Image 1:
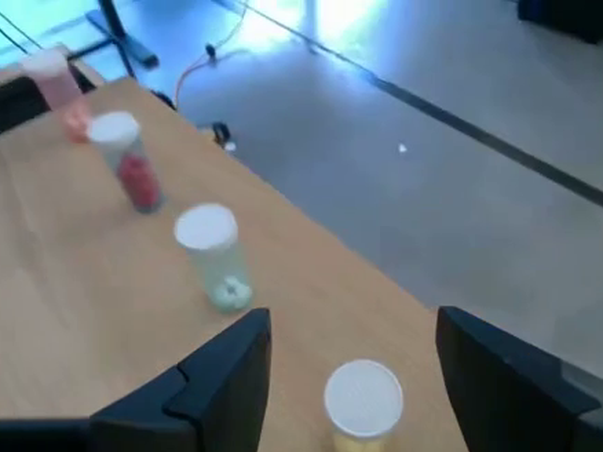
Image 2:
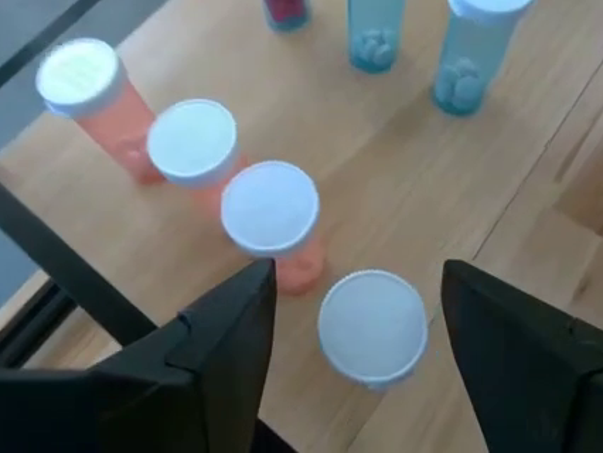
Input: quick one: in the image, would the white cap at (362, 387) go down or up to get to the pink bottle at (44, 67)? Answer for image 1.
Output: up
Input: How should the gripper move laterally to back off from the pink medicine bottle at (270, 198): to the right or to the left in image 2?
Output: right
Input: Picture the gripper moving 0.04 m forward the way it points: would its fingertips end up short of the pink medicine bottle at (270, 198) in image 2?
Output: nope
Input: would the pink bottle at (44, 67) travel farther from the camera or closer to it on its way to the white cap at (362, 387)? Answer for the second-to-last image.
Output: closer
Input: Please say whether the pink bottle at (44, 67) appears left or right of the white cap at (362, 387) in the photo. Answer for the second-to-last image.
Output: left
